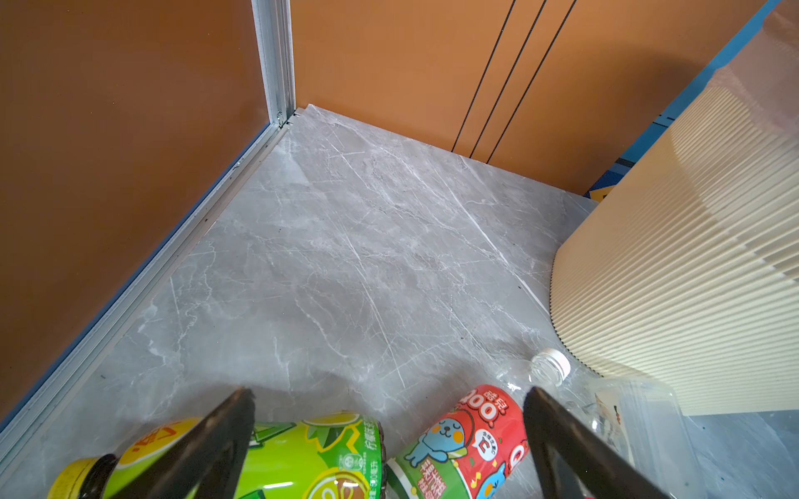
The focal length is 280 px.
For a student exercise: find the displacement, in the gripper frame, from the fingertips to the red cartoon-labelled bottle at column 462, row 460. Use a full sentence.

Getting the fingertips onto the red cartoon-labelled bottle requires moving 2.2 inches right, 5.5 inches down and 2.3 inches forward.

Give the lateral move that would center the gripper on the cream slatted bin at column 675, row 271. Use a full sentence.

The side offset from the fingertips to the cream slatted bin works out to 9.5 inches right.

Estimate the distance from the camera to the cream slatted bin. Use a full sentence.

In camera coordinates, the cream slatted bin has a depth of 9.2 inches.

